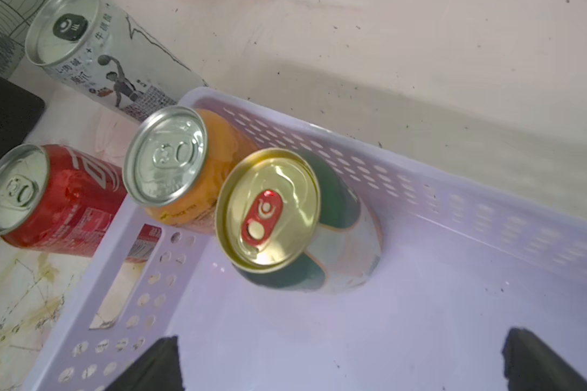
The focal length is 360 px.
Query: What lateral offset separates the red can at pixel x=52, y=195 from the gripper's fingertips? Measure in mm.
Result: Left: 178 mm.
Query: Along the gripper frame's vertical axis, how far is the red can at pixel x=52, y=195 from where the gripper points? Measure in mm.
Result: Down: 36 mm.
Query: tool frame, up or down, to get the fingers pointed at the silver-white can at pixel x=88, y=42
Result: Up.
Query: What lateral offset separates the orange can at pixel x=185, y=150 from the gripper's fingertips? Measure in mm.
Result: Left: 85 mm.
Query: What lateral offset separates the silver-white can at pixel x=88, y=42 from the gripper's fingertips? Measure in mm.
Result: Left: 147 mm.
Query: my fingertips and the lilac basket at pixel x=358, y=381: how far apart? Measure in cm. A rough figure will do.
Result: 17 cm.
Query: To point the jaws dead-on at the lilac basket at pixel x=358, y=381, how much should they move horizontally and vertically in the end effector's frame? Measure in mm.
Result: Right: 10 mm; down: 144 mm.
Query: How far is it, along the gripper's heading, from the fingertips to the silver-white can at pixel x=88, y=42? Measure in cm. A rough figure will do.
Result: 15 cm.
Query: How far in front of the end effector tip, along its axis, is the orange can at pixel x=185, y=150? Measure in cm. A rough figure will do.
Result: 11 cm.
